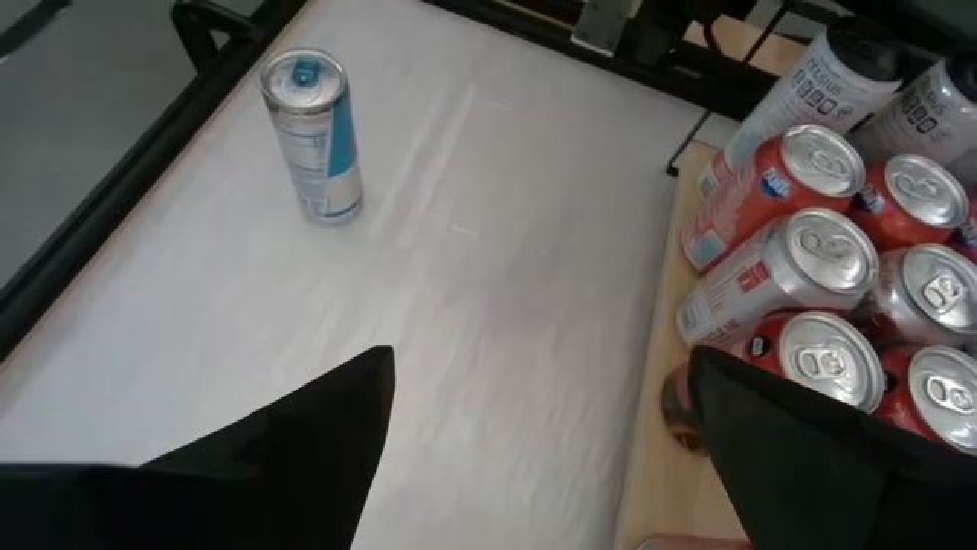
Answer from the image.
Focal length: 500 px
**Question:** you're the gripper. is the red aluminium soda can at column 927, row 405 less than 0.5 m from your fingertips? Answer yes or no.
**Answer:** yes

